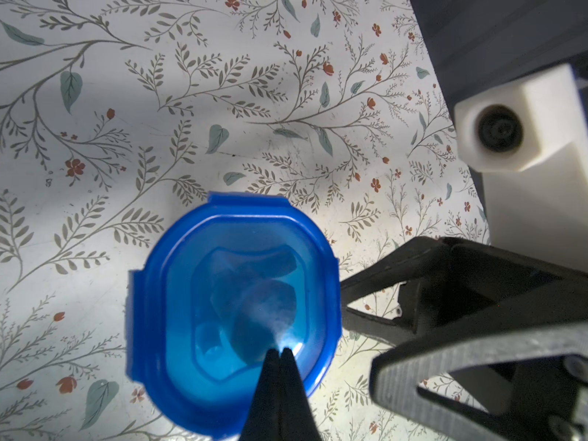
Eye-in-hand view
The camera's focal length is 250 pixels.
point [103, 142] range from camera (cm): 19.1
direct distance point [131, 213]–point [162, 223] (cm): 2.5
point [287, 185] ↔ point [103, 142] distance (cm): 17.0
point [329, 396]–point [53, 40] distance (cm): 39.8
sensor-to-point [53, 40] distance (cm): 18.1
point [127, 54] camera depth (cm): 20.5
estimated depth of point [162, 223] (cm): 20.8
point [131, 213]/point [329, 396] farther from lens: point [329, 396]
